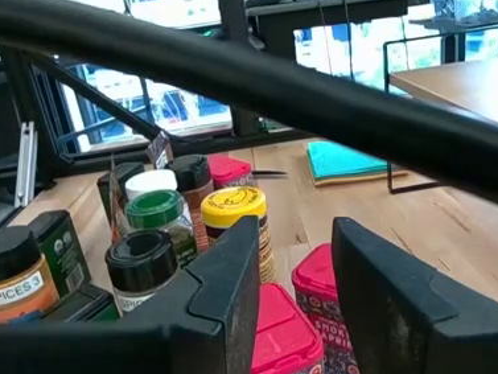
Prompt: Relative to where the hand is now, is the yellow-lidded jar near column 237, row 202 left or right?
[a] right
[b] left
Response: b

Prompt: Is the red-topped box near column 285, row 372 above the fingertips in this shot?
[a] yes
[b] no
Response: b

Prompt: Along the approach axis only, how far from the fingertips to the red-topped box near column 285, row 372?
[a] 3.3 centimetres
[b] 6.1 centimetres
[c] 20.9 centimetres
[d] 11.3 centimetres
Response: b

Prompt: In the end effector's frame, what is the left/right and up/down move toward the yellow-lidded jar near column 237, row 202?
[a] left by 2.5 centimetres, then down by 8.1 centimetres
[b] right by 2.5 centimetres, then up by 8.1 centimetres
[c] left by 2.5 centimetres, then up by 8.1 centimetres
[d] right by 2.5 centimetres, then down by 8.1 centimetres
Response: a

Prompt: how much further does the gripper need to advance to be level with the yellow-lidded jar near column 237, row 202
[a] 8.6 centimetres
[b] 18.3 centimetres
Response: b

